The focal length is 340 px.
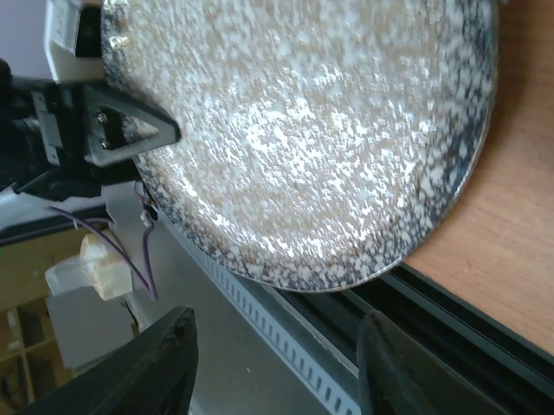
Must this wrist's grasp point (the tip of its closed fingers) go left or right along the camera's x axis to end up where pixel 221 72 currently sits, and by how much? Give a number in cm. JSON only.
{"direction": "left", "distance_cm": 3.8}

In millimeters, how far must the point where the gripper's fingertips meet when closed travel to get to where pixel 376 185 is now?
113

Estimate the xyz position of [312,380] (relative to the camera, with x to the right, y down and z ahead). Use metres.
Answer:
(0.031, 0.153, 0.293)

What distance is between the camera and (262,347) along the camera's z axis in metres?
0.352

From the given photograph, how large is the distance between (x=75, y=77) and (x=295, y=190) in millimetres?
198

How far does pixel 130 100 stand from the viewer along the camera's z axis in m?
0.261

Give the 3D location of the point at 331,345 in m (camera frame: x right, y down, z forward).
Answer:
(0.043, 0.109, 0.263)

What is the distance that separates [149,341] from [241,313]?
316 mm

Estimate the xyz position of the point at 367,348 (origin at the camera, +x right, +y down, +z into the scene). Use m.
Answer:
(0.024, 0.039, 0.091)

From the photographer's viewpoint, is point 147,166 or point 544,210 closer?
point 544,210

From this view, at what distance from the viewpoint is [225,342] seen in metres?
0.426

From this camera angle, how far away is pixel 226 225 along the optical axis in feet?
0.903

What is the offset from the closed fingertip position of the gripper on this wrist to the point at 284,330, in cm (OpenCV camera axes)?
(0.5, 8.2, 21.5)

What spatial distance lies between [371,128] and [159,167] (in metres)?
0.189

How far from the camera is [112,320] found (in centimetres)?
344.8

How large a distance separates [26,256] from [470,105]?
4.156m

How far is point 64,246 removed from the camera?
3.500 m

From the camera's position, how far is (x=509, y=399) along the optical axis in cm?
16.6

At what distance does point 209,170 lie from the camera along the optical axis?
0.266m

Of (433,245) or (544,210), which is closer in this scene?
(544,210)

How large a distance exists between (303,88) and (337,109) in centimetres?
2.5

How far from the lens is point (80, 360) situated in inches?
127.93

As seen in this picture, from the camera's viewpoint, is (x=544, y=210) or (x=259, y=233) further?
(x=259, y=233)

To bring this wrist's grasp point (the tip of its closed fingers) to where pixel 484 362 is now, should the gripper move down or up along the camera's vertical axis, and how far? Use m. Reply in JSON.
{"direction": "down", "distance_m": 0.048}

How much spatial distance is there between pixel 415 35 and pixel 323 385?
264 millimetres

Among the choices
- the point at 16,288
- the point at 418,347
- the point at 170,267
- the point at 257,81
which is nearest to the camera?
the point at 418,347

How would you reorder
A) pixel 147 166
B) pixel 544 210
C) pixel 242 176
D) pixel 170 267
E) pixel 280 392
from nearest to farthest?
pixel 544 210, pixel 242 176, pixel 147 166, pixel 280 392, pixel 170 267
